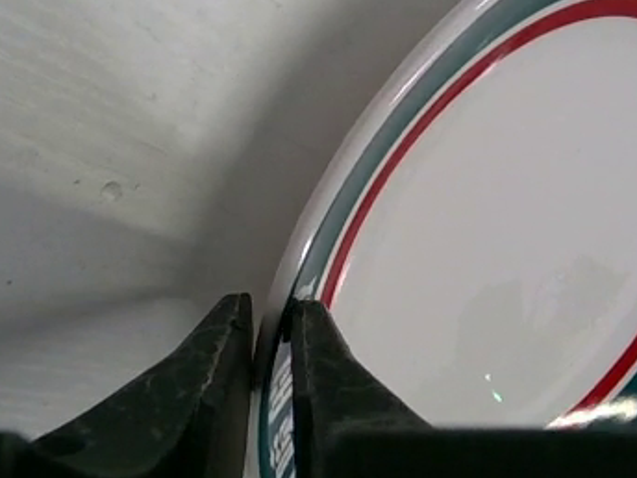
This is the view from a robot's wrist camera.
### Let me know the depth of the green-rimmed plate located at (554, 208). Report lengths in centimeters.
About 20.2 centimeters.

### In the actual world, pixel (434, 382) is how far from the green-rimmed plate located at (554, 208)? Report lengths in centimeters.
The distance is about 6.0 centimeters.

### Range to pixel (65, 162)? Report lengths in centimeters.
12.6 centimeters from the camera.

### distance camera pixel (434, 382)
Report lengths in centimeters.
The depth is 21.2 centimeters.

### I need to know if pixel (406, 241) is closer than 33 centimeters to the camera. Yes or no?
Yes.

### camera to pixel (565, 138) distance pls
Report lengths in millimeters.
Roughly 190 millimeters.

